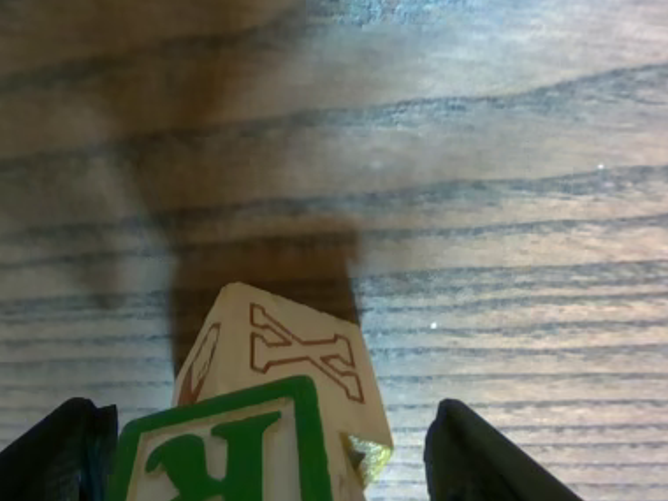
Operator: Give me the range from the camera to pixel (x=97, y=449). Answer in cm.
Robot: 9.3 cm
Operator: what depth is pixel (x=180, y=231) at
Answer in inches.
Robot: 4.0 in
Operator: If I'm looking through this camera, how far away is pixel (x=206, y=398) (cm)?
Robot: 8.5 cm
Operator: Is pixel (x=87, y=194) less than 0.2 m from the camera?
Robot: yep
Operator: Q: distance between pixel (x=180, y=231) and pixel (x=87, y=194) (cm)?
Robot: 1.8 cm
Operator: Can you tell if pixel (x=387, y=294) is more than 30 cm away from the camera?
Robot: nope
